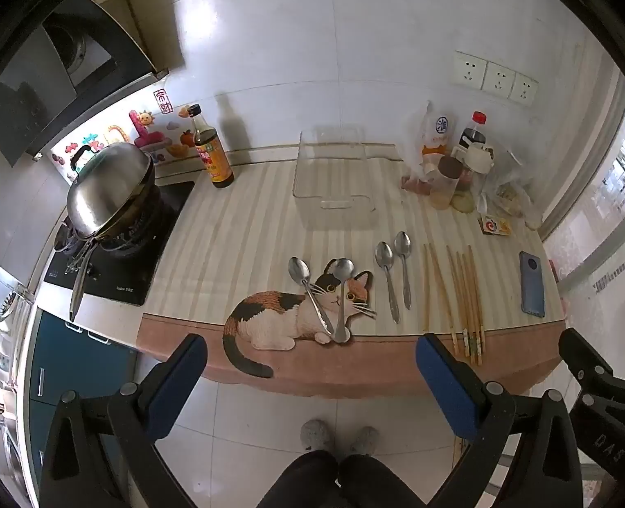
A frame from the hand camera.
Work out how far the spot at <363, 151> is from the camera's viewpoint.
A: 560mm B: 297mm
A
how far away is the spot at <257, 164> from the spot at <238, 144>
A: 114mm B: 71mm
B
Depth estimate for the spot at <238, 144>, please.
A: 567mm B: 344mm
A
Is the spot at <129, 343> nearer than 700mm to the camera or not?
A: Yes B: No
A
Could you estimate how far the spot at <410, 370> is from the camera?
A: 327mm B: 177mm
A
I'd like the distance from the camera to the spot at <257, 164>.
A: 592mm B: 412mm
A
